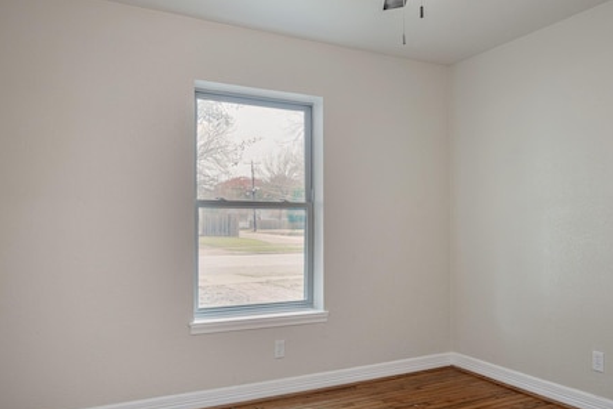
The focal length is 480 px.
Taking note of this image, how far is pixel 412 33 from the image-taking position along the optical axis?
3547 mm

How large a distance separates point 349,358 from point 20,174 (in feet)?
8.41

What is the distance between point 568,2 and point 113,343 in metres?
3.56

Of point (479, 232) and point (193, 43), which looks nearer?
point (193, 43)

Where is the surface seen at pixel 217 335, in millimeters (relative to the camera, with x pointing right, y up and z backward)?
(-608, -898, -3269)

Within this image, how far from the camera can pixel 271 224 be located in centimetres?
368

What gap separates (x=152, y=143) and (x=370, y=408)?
2271 millimetres

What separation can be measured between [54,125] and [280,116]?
60.6 inches

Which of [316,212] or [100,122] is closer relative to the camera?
[100,122]

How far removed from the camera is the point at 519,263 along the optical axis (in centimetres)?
356

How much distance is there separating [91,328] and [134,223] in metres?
0.69

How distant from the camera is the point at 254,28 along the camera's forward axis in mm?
3493

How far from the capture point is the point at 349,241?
148 inches

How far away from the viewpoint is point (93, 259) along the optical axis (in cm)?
298

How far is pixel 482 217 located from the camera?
12.8 feet

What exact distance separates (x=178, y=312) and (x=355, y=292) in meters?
1.37

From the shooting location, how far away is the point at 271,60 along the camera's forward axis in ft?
11.7

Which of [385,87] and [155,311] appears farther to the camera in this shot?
[385,87]

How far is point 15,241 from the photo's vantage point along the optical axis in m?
2.82

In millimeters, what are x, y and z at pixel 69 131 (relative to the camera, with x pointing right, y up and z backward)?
(-1412, 427, -2977)

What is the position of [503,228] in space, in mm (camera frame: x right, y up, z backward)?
(1556, -193, -3714)
